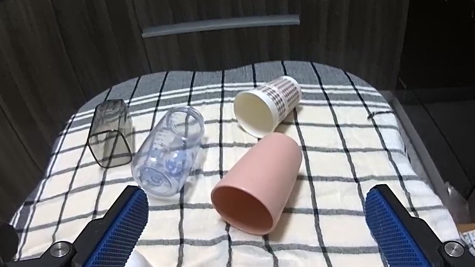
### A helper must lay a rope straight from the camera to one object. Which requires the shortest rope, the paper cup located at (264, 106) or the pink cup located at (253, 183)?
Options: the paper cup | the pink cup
the pink cup

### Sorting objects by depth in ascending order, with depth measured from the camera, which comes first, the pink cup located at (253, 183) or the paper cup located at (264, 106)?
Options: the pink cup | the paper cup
the pink cup

